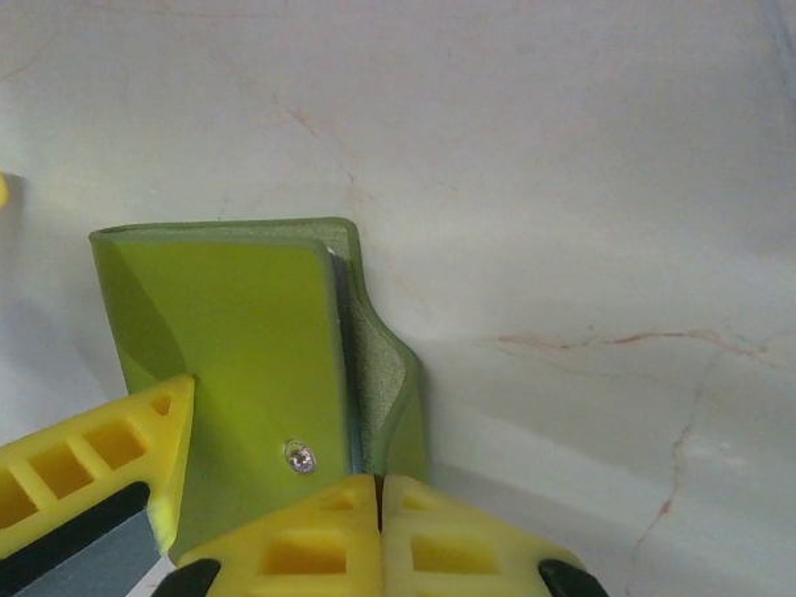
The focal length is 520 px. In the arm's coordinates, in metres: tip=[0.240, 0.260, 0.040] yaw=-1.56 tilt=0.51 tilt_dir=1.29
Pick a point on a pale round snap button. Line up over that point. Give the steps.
Pale round snap button: at (299, 456)
Where the gripper would land: (422, 449)
Gap right in the picture: about -0.027 m
Gap up in the picture: about -0.008 m
Picture right, in the arm's axes = (cos(yaw), sin(yaw)) = (cos(-1.56), sin(-1.56)) = (0.011, -1.000)
Picture up, in the arm's axes = (-sin(yaw), cos(yaw)) = (1.000, 0.011)
Move = gap right * picture right + gap up * picture up = -0.027 * (0.011, -1.000) + (-0.008) * (1.000, 0.011) = (-0.008, 0.027) m
Goal = tip + move = (0.240, 0.260) + (-0.008, 0.027) = (0.232, 0.287) m
Length of the move = sqrt((-0.008)^2 + 0.027^2) = 0.028 m
Lined up before the move (within 0.02 m)? 0.028 >= 0.02, so no
